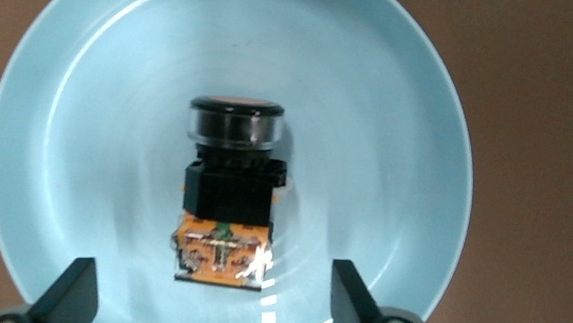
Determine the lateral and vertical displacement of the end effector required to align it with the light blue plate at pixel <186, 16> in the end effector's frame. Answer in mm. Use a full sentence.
Aligning the claw with the light blue plate at pixel <186, 16> in gripper coordinates takes 11 millimetres to the left and 107 millimetres up.
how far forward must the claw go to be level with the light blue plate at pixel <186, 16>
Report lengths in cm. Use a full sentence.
Along the tool axis, the light blue plate at pixel <186, 16> sits beyond the tool tip by 0.8 centimetres.
